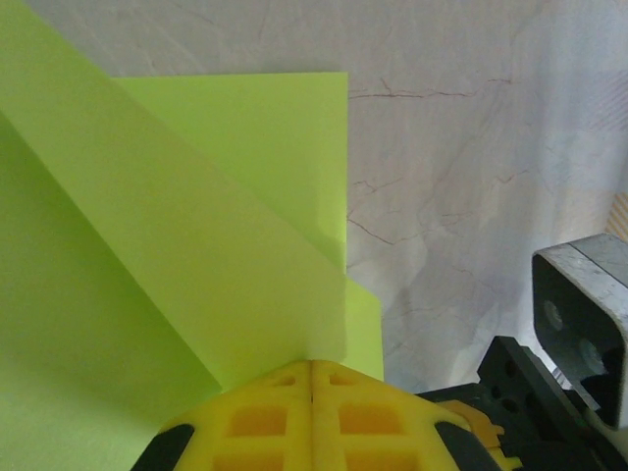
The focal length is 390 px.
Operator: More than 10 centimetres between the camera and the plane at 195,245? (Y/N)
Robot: N
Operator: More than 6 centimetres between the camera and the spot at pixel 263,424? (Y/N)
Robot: Y
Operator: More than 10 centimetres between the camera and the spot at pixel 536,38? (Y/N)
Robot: Y
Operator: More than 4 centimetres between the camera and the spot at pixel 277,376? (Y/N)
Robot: Y
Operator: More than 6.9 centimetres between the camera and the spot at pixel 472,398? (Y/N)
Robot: Y
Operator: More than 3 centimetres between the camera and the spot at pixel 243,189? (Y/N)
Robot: Y
